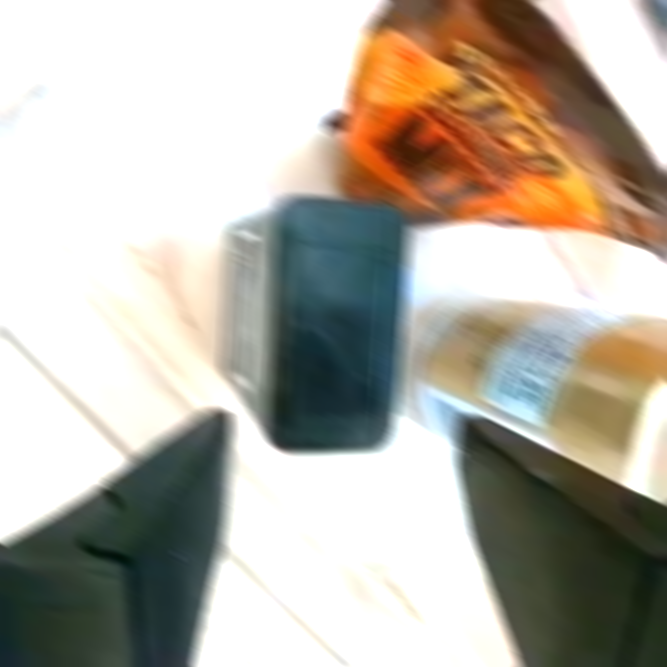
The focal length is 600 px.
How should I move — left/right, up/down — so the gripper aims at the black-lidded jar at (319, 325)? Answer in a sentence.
The move is 0.004 metres left and 0.011 metres up.
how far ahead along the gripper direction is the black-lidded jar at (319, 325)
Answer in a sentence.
I'd say 0.029 metres.
